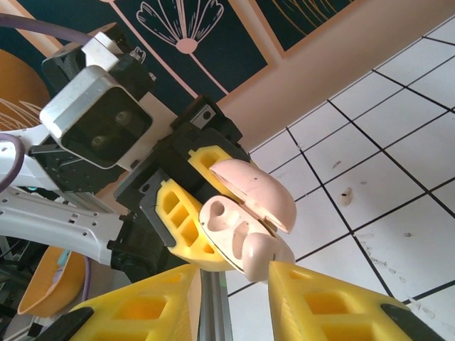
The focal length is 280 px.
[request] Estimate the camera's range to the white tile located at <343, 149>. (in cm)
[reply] 46.3 centimetres
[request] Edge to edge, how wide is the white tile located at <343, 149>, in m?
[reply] 0.094 metres
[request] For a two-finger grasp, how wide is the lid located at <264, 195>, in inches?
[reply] 0.7 inches
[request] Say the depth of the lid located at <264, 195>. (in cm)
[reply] 12.1 centimetres
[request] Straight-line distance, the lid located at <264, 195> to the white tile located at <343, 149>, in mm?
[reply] 388 millimetres
